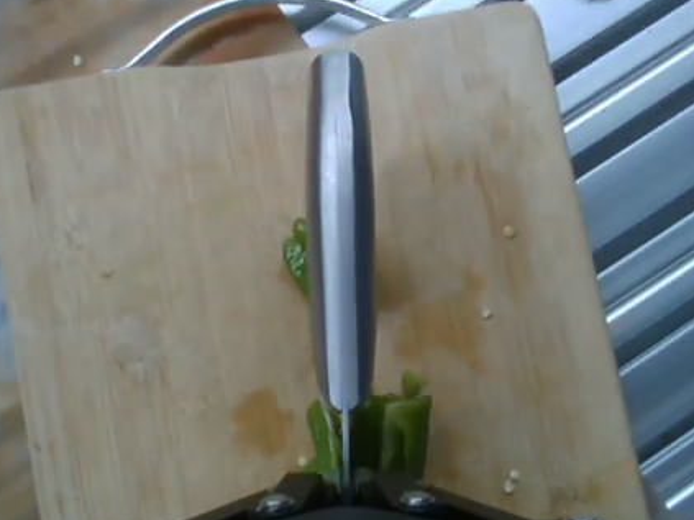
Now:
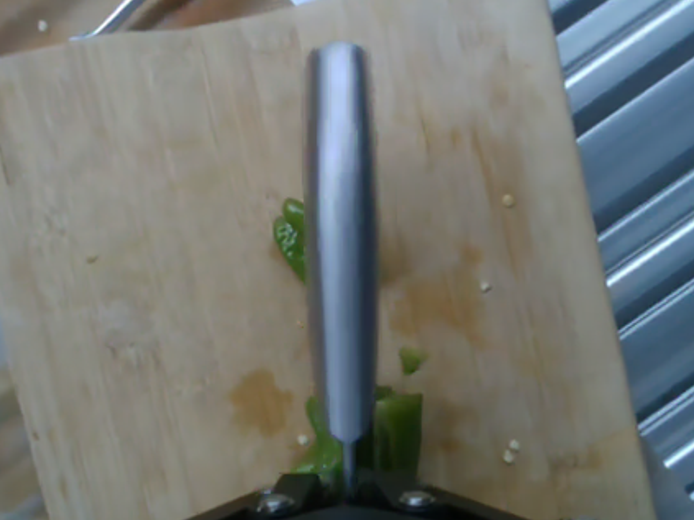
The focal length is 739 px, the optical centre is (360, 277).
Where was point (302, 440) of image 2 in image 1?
[302, 462]
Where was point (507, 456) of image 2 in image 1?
[508, 486]
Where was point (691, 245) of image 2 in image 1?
[688, 285]
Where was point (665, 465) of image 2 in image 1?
[666, 505]
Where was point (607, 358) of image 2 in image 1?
[607, 389]
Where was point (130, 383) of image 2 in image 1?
[135, 397]
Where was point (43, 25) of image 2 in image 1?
[78, 60]
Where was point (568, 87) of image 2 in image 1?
[566, 132]
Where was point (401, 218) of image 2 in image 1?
[406, 245]
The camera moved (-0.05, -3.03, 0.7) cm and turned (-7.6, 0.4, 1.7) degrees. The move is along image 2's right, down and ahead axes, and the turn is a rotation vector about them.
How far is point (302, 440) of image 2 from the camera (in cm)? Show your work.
Same point in image 1: (302, 462)
Lens distortion: small
Without the rotation = (302, 462) rotated by (7.6, -0.4, -1.7) degrees = (302, 362)
Disparity in y = 362 − 440 = -78 px
Pixels from centre = 362 − 277 = 85 px
Depth = (focal length × move down − pixels from centre × move ahead) ÷ disparity = (739 × (-3.03) − 85 × 0.7) ÷ (-78) = (-2239.17 − 59.5) ÷ (-78) = -2298.67 ÷ (-78) = 29.5 cm
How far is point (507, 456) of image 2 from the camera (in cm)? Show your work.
Same point in image 1: (508, 486)
Lens distortion: small
Without the rotation = (508, 486) rotated by (7.6, -0.4, -1.7) degrees = (503, 379)
Disparity in y = 379 − 456 = -77 px
Pixels from centre = 379 − 277 = 102 px
Depth = (focal length × move down − pixels from centre × move ahead) ÷ disparity = (739 × (-3.03) − 102 × 0.7) ÷ (-77) = (-2239.17 − 71.4) ÷ (-77) = -2310.57 ÷ (-77) = 30.0 cm
